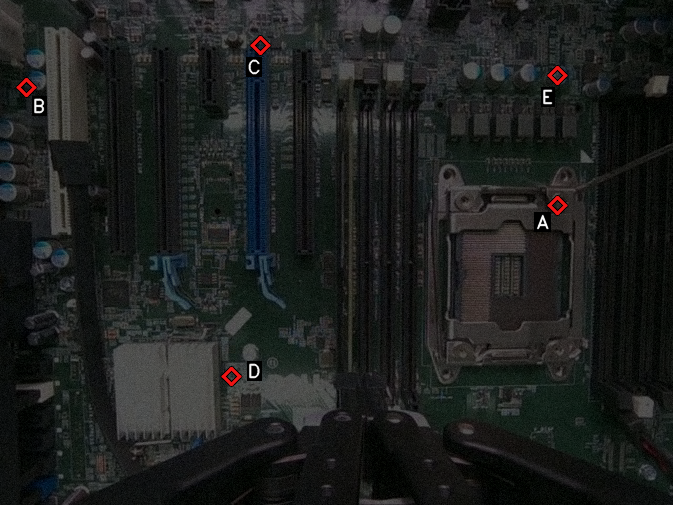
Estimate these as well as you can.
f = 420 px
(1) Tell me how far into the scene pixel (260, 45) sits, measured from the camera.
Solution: ~18.6 centimetres
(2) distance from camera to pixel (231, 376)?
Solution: ~19.1 centimetres
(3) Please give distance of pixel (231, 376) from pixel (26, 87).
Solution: ~15.9 centimetres
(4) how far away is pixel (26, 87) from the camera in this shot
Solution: ~18.2 centimetres
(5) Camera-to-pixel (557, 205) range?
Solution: ~18.8 centimetres
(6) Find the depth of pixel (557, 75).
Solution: ~18.4 centimetres
